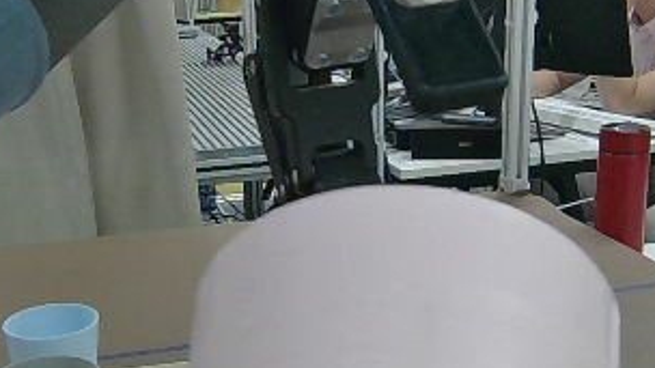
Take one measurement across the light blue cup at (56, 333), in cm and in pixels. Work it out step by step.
Real span ≈ 8.0 cm
Edge pixels: (5, 333), (98, 333)
Span in the image = 98 - 5 = 93 px
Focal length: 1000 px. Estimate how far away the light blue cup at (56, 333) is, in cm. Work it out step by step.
Distance from the camera = focal length × real span / span in the image = 1000 × 8.0 / 93 = 86.0 cm
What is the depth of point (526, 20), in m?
1.355
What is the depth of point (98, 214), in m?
1.908
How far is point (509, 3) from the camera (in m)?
1.354
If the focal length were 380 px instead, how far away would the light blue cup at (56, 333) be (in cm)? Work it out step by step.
Distance from the camera = focal length × real span / span in the image = 380 × 8.0 / 93 = 32.7 cm
